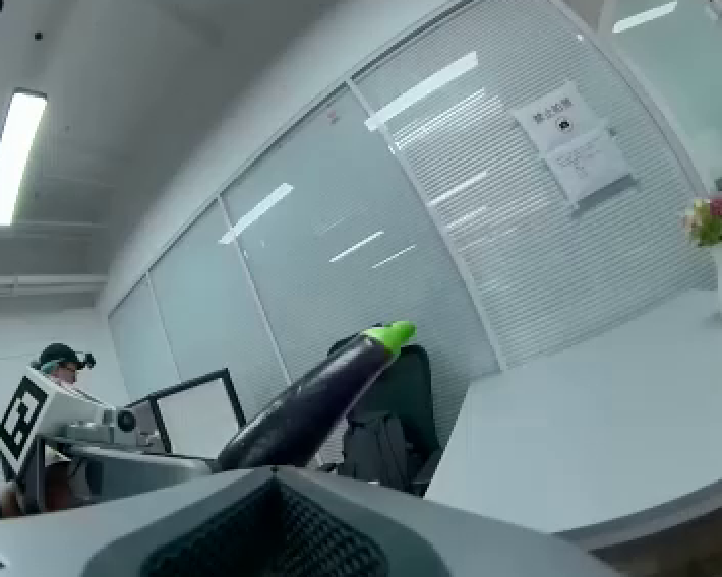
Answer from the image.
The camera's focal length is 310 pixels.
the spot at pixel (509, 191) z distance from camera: 1.4 metres
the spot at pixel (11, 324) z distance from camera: 2.0 metres
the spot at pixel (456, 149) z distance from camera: 1.5 metres
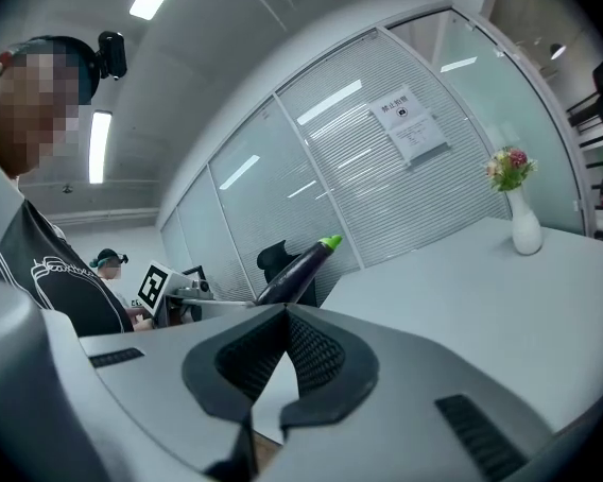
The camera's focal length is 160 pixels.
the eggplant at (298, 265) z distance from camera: 0.2 metres
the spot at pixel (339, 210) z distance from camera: 1.1 metres
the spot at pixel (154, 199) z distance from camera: 2.8 metres
